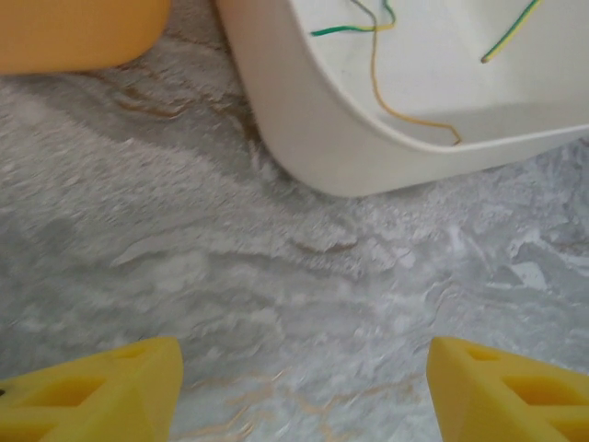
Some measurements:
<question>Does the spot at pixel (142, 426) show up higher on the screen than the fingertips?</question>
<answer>No.</answer>
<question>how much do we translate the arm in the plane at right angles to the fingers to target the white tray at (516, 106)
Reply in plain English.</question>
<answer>The move is 18cm to the right and 3cm up.</answer>
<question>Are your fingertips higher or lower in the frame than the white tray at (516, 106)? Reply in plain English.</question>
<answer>The fingertips are lower in the frame.</answer>
